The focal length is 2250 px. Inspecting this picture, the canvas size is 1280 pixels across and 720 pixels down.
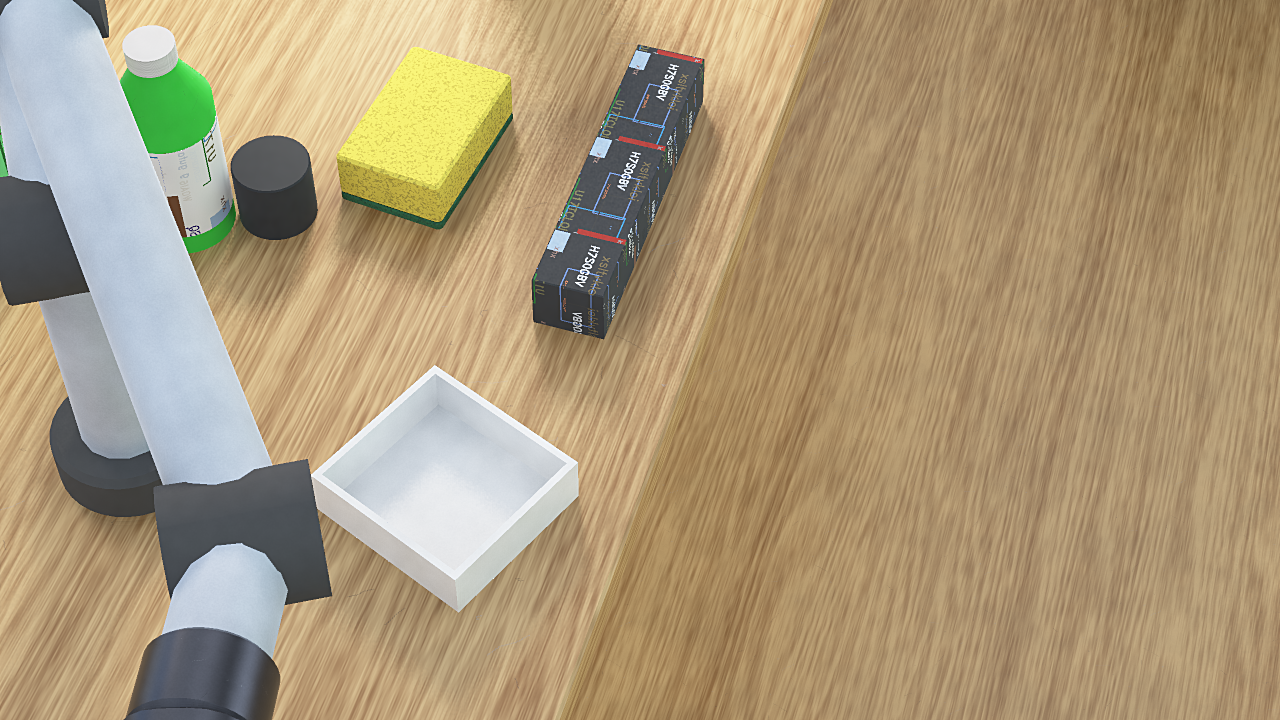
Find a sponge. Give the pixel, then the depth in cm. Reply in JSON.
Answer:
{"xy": [425, 137], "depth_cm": 140.4}

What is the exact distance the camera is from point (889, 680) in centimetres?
201.7

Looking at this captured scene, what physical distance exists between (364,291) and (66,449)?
214mm

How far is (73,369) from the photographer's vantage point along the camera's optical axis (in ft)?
3.922

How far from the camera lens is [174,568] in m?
1.000

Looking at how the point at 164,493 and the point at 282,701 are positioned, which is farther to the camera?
the point at 282,701

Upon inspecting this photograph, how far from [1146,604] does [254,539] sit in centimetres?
124.8

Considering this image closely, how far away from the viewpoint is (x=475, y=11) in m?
1.533

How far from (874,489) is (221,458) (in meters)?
1.198

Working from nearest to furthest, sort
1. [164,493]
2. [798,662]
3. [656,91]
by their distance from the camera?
[164,493] < [656,91] < [798,662]

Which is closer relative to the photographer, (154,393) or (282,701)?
(154,393)

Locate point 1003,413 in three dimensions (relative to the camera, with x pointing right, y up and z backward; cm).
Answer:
(35.6, -5.2, -220.5)

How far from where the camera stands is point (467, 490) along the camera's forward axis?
50.42 inches

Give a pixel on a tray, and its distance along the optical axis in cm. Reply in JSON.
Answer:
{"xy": [446, 487], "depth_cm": 128.2}

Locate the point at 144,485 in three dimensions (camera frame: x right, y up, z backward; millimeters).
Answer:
(-275, -70, -1248)

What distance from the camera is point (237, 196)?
4.551 feet

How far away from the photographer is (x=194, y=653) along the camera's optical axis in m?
0.955

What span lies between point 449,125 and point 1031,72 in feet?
4.056

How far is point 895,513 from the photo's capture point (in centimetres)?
213.0
